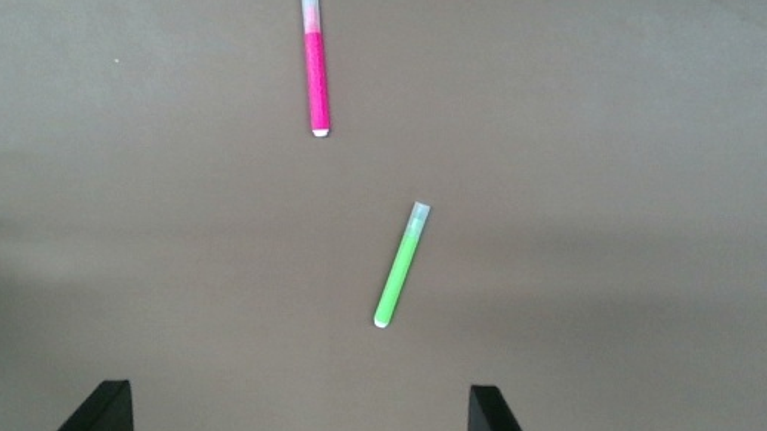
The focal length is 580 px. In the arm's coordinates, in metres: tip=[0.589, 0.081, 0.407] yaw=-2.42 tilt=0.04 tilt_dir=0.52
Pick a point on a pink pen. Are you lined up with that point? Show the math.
Pink pen: pixel (319, 107)
Going straight down, the gripper lands at: (344, 205)
Gap right in the picture ≈ -0.022 m
Gap up in the picture ≈ 0.096 m
Picture right, in the arm's axes = (cos(yaw), sin(yaw)) = (cos(-2.42), sin(-2.42)) = (-0.751, -0.661)
Picture up, in the arm's axes = (-sin(yaw), cos(yaw)) = (0.661, -0.751)
Move = gap right × picture right + gap up × picture up = -0.022 × (-0.751, -0.661) + 0.096 × (0.661, -0.751) = (0.080, -0.058) m
Goal = tip + move = (0.589, 0.081) + (0.080, -0.058) = (0.669, 0.023) m
Distance to move = √(0.080² + (-0.058)²) = 0.099 m
Lined up (within 0.02 m)? 0.099 ≥ 0.02, so no
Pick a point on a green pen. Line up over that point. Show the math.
Green pen: pixel (421, 211)
Going straight down, the gripper lands at: (344, 205)
Gap right in the picture ≈ 0.076 m
Gap up in the picture ≈ -0.006 m
Picture right, in the arm's axes = (cos(yaw), sin(yaw)) = (cos(-2.42), sin(-2.42)) = (-0.751, -0.661)
Picture up, in the arm's axes = (-sin(yaw), cos(yaw)) = (0.661, -0.751)
Move = gap right × picture right + gap up × picture up = 0.076 × (-0.751, -0.661) + (-0.006) × (0.661, -0.751) = (-0.061, -0.046) m
Goal = tip + move = (0.589, 0.081) + (-0.061, -0.046) = (0.528, 0.035) m
Distance to move = √((-0.061)² + (-0.046)²) = 0.076 m
Lined up before moving (within 0.02 m)? 0.076 ≥ 0.02, so no
